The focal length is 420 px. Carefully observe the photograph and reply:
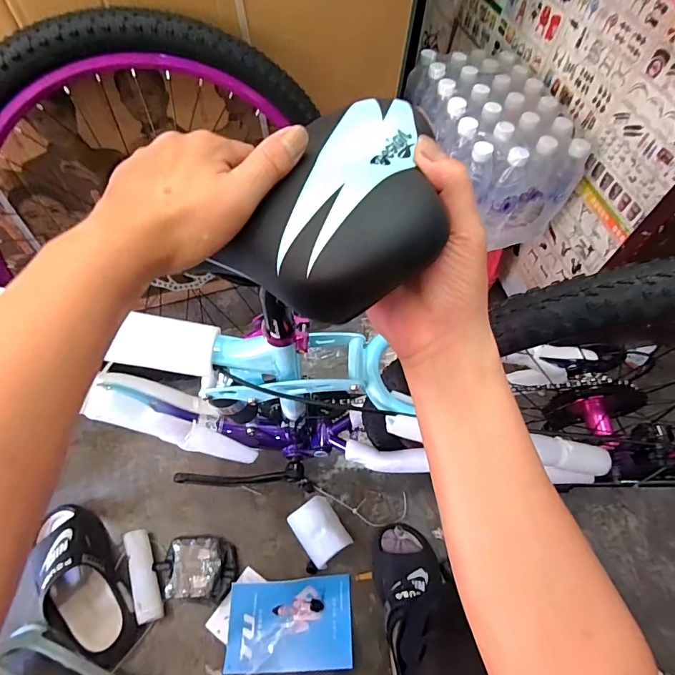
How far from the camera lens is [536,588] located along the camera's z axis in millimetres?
240

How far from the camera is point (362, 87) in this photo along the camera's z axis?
0.723 metres

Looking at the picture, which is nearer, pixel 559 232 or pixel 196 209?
pixel 196 209

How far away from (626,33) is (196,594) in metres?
1.141

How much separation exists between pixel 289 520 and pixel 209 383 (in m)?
0.412

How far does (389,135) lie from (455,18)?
114.2cm

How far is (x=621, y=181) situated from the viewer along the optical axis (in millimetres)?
706

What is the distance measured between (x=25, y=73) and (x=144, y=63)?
0.145m

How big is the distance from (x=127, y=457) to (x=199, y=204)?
0.796 m

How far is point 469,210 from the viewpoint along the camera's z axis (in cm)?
24.3

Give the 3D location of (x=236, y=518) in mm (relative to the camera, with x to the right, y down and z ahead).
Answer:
(-198, 355, 819)

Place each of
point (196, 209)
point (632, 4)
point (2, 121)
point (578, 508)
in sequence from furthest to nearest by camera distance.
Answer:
point (578, 508) > point (632, 4) > point (2, 121) > point (196, 209)

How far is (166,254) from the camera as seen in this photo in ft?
0.775

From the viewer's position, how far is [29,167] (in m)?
0.671

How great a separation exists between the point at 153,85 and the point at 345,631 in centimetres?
93.8

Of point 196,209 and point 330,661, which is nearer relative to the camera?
point 196,209

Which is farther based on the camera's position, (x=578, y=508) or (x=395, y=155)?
(x=578, y=508)

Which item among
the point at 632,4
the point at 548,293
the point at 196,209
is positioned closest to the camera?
the point at 196,209

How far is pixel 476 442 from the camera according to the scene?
25.7 cm

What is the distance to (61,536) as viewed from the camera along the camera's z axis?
2.338 ft

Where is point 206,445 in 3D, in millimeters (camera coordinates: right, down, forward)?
(-198, 164, 632)

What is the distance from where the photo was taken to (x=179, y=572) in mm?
734

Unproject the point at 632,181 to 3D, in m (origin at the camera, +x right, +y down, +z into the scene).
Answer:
(0.484, -0.257, 0.687)
